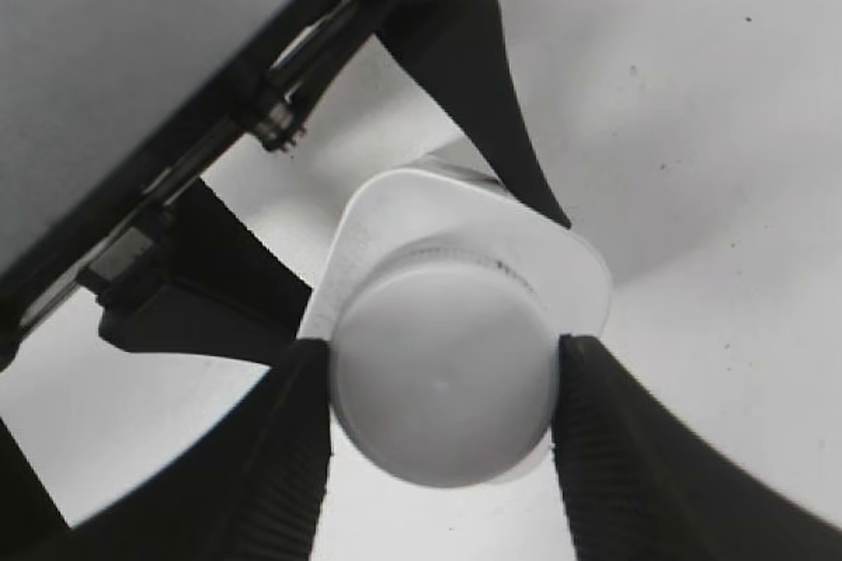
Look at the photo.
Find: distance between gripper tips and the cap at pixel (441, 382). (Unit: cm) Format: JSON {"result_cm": 0.7}
